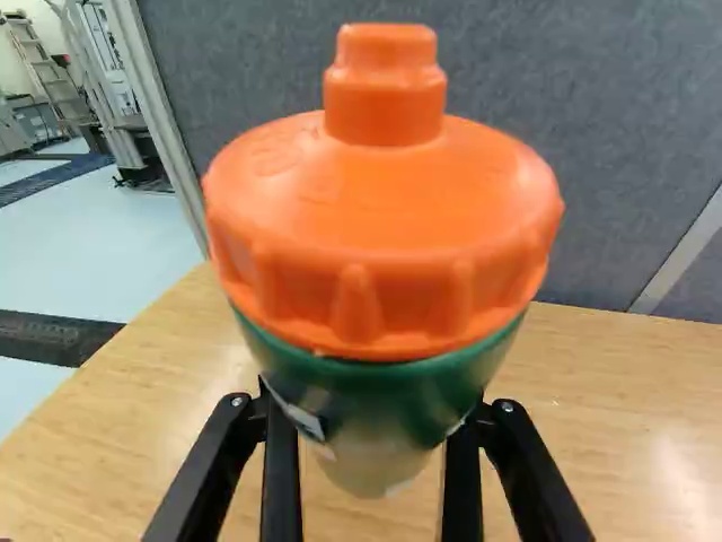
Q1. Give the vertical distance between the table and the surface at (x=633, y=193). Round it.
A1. around 0.20 m

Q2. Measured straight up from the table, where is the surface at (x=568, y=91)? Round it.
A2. around 0.32 m

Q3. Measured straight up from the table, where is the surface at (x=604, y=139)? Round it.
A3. around 0.27 m

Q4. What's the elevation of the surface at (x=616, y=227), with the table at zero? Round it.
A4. around 0.15 m

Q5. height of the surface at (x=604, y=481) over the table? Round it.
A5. around 0.00 m

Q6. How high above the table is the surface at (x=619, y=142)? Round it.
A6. around 0.26 m

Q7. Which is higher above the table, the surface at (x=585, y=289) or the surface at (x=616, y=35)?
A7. the surface at (x=616, y=35)

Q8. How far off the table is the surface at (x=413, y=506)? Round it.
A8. around 0.00 m

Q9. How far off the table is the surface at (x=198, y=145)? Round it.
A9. around 0.23 m

